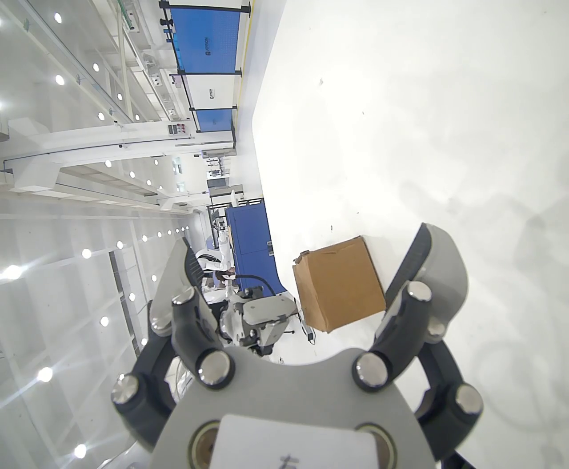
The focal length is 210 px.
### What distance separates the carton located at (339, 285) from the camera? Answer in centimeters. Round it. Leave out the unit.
24

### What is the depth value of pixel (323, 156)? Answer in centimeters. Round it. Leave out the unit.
33

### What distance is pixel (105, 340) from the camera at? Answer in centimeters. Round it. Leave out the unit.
366

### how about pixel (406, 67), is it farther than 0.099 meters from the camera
Yes.

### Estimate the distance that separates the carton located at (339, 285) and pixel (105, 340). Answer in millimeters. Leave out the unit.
5309

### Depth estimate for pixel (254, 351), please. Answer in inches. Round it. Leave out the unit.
10

